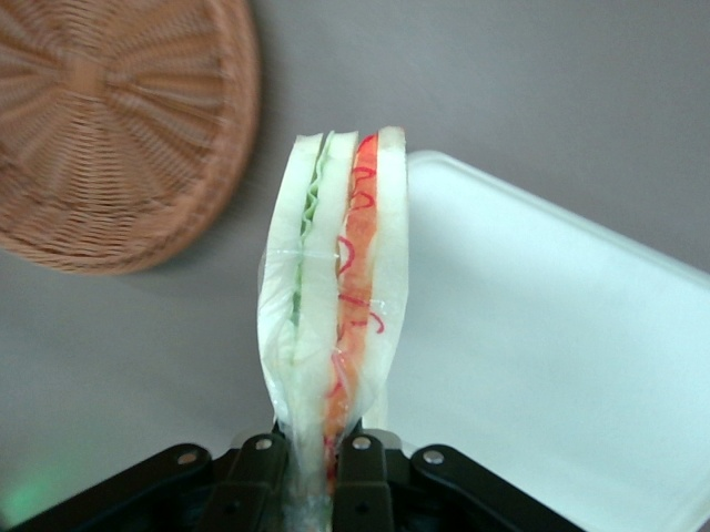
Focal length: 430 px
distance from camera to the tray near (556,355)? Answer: ~356 mm
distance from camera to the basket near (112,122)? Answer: ~336 mm
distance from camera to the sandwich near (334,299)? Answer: ~138 mm
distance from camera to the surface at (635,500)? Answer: ~386 mm
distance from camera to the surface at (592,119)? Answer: ~304 mm
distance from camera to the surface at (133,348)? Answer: ~411 mm
